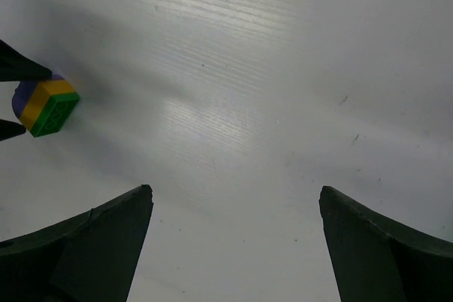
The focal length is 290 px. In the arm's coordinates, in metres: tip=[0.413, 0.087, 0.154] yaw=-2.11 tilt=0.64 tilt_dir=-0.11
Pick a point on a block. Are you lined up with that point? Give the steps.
Block: at (46, 106)
Going straight down, the gripper lands at: (286, 133)
Error right in the image ≈ -0.256 m
Error up in the image ≈ 0.022 m
Image right, in the arm's axes = (cos(yaw), sin(yaw)) = (cos(-2.11), sin(-2.11)) = (-0.513, -0.858)
Image up, in the arm's axes = (-sin(yaw), cos(yaw)) = (0.858, -0.513)
Move = error right * image right + error up * image up = -0.256 * (-0.513, -0.858) + 0.022 * (0.858, -0.513) = (0.150, 0.208) m
New position = tip + move = (0.413, 0.087) + (0.150, 0.208) = (0.563, 0.295) m
Distance to move = sqrt(0.150^2 + 0.208^2) = 0.256 m
Lined up (within 0.02 m)? 0.256 >= 0.02, so no
